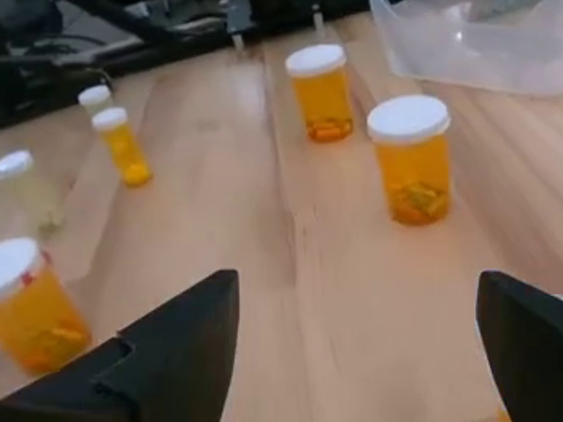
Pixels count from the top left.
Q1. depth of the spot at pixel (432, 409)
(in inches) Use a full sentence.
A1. The spot at pixel (432, 409) is at a depth of 9 inches.

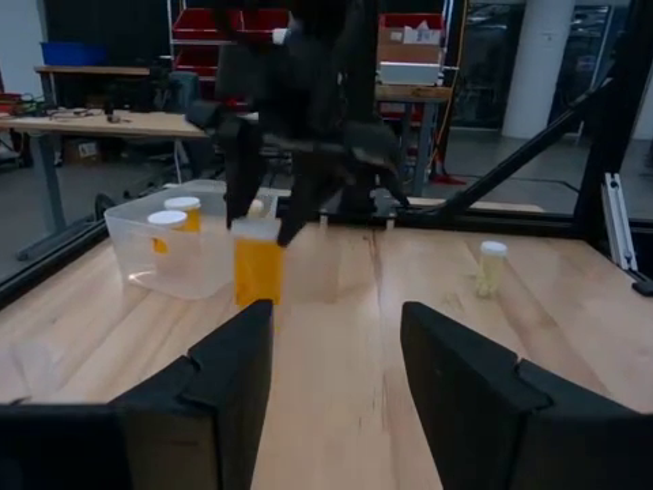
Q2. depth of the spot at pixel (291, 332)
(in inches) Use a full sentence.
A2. The spot at pixel (291, 332) is at a depth of 17 inches.

